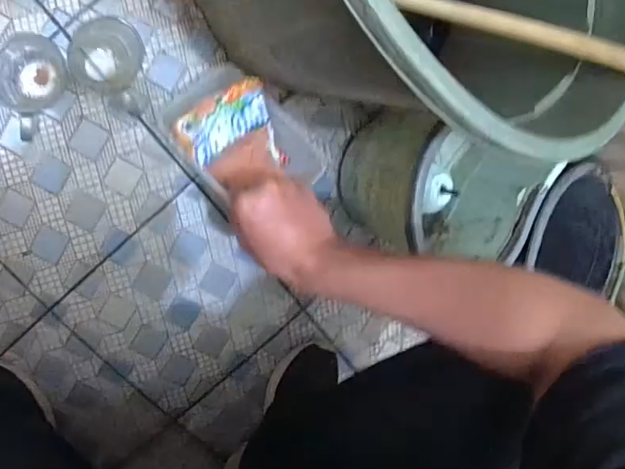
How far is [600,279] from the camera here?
2.616ft

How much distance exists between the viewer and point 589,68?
41.6cm

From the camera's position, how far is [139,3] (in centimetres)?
52.0

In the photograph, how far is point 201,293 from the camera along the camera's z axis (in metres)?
0.65

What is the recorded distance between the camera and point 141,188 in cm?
57.6

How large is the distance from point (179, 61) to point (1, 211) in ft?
0.94

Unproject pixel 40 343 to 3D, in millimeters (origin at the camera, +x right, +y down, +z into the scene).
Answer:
(-345, 149, 560)

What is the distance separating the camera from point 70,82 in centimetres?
50.1

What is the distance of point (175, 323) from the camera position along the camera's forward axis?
0.64 meters

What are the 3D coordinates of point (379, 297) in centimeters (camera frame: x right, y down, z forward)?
(5.5, 5.1, 39.7)

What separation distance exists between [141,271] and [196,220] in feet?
0.32

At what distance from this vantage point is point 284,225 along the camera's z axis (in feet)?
1.46

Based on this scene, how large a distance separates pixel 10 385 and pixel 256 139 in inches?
17.15

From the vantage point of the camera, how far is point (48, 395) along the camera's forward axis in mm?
581

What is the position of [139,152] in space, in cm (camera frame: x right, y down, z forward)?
(-20.8, -10.0, 56.5)

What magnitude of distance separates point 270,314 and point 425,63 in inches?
20.36
